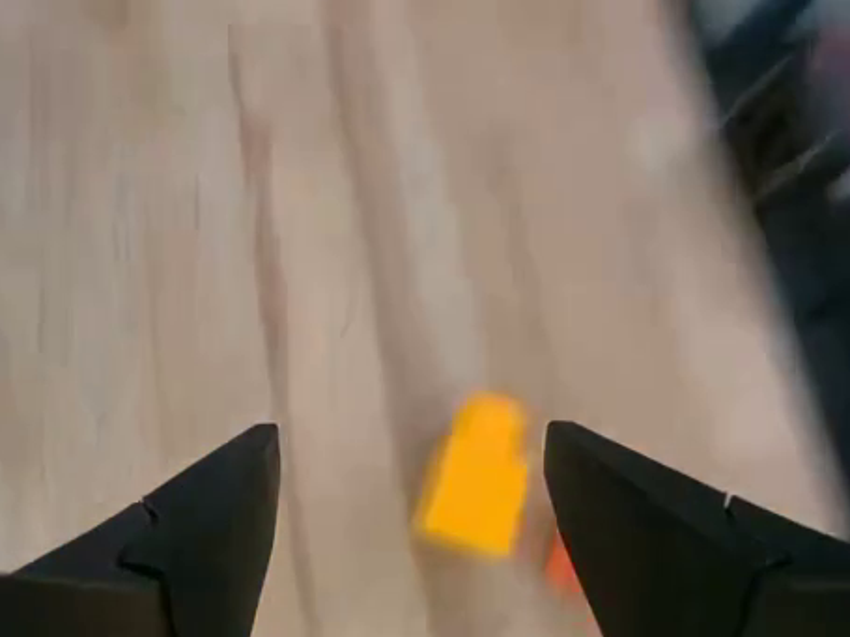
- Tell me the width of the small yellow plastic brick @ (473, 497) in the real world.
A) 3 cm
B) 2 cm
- A
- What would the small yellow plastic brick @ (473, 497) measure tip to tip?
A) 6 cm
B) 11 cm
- A
